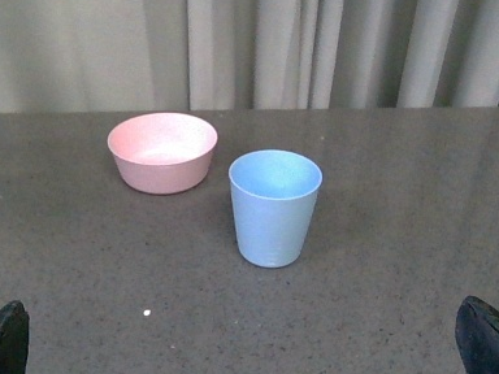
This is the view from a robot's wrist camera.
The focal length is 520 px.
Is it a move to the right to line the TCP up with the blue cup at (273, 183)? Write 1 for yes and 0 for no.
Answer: 1
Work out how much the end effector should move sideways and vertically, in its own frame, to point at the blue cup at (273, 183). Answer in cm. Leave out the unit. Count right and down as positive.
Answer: [6.0, 15.7]
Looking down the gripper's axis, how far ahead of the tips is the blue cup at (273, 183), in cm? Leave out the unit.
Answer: 34.0
